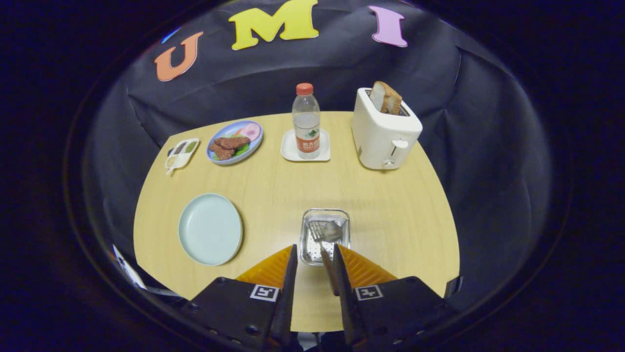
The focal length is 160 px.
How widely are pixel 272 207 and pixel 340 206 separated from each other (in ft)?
0.525

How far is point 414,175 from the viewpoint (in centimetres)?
38.9

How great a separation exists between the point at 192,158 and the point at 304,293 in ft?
1.999

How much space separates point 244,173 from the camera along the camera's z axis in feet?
1.356

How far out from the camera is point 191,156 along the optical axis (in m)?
0.454

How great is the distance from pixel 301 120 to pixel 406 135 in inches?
8.62

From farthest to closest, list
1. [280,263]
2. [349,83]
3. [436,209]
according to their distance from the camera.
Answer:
[349,83], [436,209], [280,263]

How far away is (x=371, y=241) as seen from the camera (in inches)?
11.84

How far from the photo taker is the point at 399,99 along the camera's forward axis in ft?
0.901

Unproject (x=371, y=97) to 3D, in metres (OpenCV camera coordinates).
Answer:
(0.147, -0.254, 0.351)

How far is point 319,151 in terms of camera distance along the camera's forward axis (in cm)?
42.2

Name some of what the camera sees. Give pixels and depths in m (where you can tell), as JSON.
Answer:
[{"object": "white square coaster", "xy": [293, 149]}, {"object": "small divided sauce dish", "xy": [181, 154]}, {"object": "pale green plate", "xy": [210, 228], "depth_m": 0.310}, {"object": "desk", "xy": [273, 195], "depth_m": 0.376}, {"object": "water bottle", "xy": [306, 121]}, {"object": "white toaster", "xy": [385, 132], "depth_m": 0.274}]

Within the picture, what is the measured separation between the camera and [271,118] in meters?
0.562

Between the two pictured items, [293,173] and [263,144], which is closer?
[293,173]

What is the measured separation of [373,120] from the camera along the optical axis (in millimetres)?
277

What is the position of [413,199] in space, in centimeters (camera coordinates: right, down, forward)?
(25.0, 5.8, 35.0)

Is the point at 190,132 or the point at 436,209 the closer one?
the point at 436,209

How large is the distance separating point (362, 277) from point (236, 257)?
31.9cm
